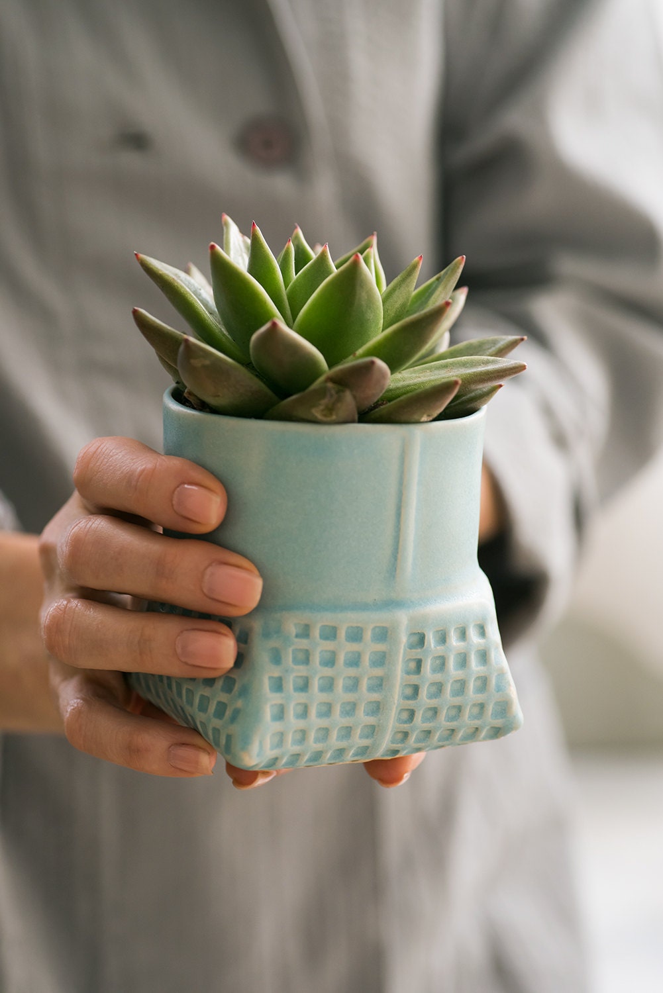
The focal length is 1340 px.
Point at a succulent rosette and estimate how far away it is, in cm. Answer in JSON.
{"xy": [321, 337], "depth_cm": 33.3}
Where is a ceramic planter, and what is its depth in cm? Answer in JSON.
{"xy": [346, 592], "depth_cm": 33.9}
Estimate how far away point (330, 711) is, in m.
0.34
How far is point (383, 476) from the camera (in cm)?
33.4
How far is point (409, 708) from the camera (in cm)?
34.8
